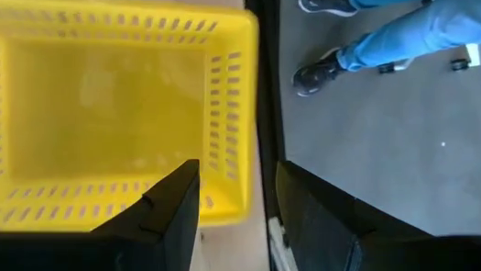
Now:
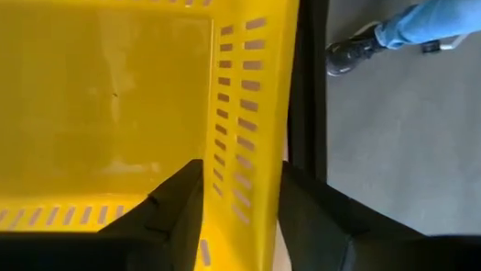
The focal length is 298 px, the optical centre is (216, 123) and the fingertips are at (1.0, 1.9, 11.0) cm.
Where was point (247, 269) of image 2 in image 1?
[236, 205]
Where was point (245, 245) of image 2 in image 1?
[234, 193]
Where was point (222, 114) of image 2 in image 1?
[214, 114]
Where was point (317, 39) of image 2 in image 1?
[273, 67]
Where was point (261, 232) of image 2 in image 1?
[244, 186]
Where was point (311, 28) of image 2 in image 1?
[269, 60]
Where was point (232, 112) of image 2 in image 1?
[223, 111]
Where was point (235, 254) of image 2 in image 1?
[228, 198]
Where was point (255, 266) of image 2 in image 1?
[241, 204]
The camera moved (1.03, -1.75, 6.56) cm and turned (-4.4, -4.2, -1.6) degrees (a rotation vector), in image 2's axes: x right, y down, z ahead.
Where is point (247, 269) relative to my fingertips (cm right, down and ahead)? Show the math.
Match in image 1: (236, 205)
Lens distortion: small
Without the rotation = (236, 205) rotated by (4.4, 4.2, 1.6) degrees = (256, 182)
Disparity in y = 182 - 269 = -87 px
Pixels from centre = 182 - 123 = 59 px
Depth = (focal length * move down - pixels from centre * move ahead) / disparity = (298 * (-1.75) - 59 * 6.56) / (-87) = (-521.5 - 387.04) / (-87) = -908.54 / (-87) = 10.4 cm
Right of the camera = (x - centre x) * depth / focal length = (247 - 216) * 10.4 / 298 = 1.1 cm
Down from the camera = (y - centre y) * depth / focal length = (269 - 123) * 10.4 / 298 = 5.1 cm
From the fingertips = (right, down, depth) - fingertips = (1.1, 5.1, 10.4) - (1.0, 1.9, 11.0) = (0.1, 3.2, -0.6) cm
Between the fingers? no
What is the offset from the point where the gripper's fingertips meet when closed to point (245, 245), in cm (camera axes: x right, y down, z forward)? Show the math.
Match in image 1: (234, 193)
Lens distortion: small
Without the rotation = (234, 193) rotated by (4.4, 4.2, 1.6) degrees = (254, 170)
Disparity in y = 170 - 245 = -75 px
Pixels from centre = 170 - 123 = 47 px
Depth = (focal length * move down - pixels from centre * move ahead) / disparity = (298 * (-1.75) - 47 * 6.56) / (-75) = (-521.5 - 308.32) / (-75) = -829.82 / (-75) = 11.1 cm
Right of the camera = (x - centre x) * depth / focal length = (245 - 216) * 11.1 / 298 = 1.1 cm
Down from the camera = (y - centre y) * depth / focal length = (245 - 123) * 11.1 / 298 = 4.5 cm
From the fingertips = (right, down, depth) - fingertips = (1.1, 4.5, 11.1) - (1.0, 1.9, 11.0) = (0.1, 2.6, 0.1) cm
Between the fingers? no
